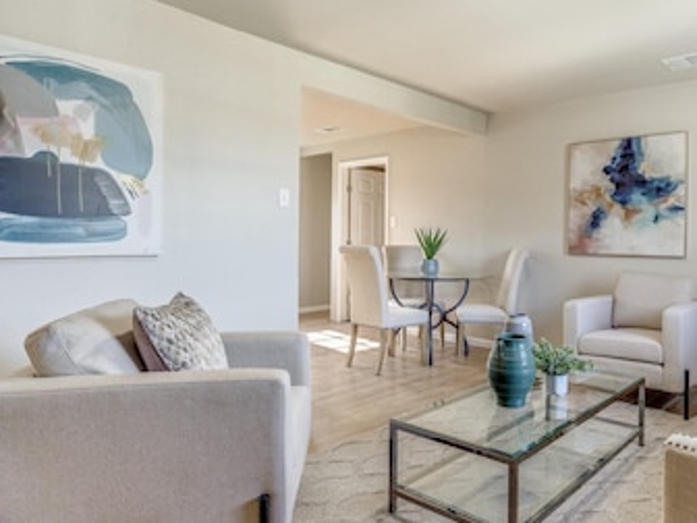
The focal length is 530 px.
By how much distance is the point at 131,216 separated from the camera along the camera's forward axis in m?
2.85

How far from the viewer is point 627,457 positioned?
2329 millimetres

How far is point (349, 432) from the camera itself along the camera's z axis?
2.88 m

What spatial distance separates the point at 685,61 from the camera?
3.11 metres

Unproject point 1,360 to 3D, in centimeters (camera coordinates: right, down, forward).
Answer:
(-143, 41, 258)

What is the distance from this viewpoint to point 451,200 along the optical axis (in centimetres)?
527

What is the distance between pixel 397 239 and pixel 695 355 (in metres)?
3.39

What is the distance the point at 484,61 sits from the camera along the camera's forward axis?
11.2ft

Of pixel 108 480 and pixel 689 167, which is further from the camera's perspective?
pixel 689 167

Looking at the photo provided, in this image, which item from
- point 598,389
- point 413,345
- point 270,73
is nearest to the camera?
point 598,389

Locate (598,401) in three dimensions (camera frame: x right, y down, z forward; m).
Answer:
(1.08, 0.60, 2.13)

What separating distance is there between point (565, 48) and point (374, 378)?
2603 mm

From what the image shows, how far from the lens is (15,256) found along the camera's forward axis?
2.57 meters

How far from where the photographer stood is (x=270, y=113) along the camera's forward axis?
337 cm

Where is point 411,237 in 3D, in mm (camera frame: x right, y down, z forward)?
(739, -269, 5673)

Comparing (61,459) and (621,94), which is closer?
(61,459)

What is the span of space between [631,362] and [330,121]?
12.3 ft

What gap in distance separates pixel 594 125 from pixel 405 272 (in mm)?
2103

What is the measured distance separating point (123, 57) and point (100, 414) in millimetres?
1944

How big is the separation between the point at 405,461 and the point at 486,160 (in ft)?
10.9

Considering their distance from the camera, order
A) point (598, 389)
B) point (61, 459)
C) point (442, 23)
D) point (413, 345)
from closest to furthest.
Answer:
point (61, 459) → point (598, 389) → point (442, 23) → point (413, 345)

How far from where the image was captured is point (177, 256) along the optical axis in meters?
3.05

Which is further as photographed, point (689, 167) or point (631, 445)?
point (689, 167)
